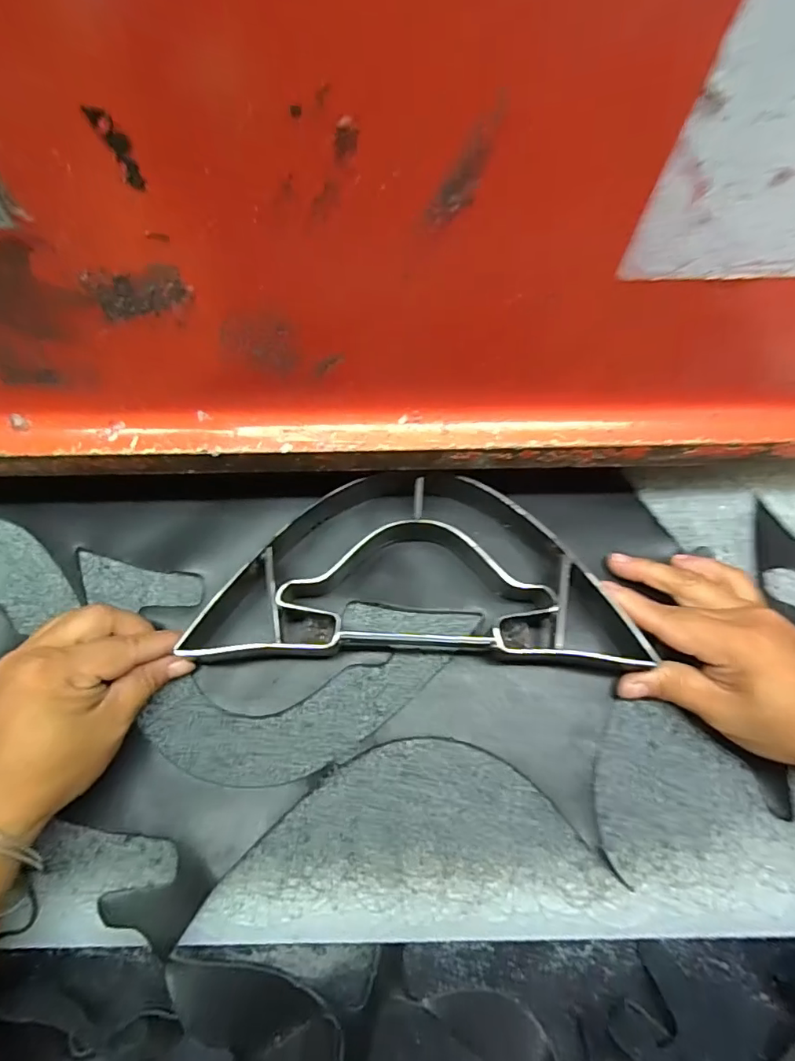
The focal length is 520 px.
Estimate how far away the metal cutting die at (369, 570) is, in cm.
33.6
